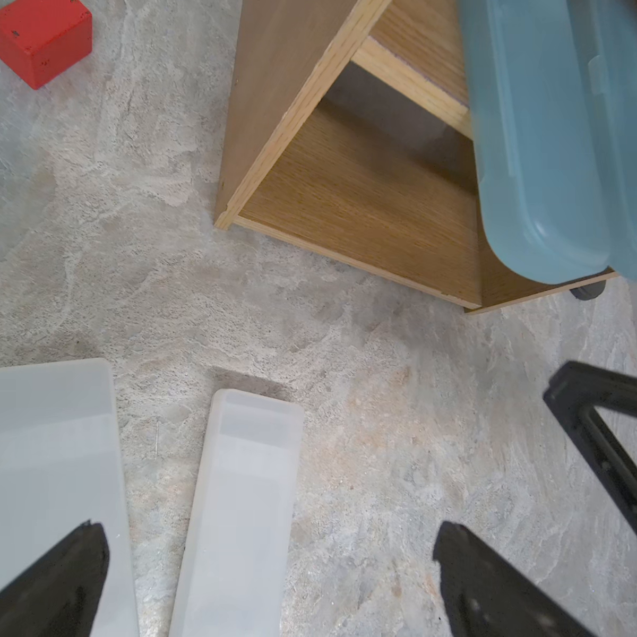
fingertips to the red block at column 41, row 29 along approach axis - 22.0 cm
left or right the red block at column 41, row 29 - left
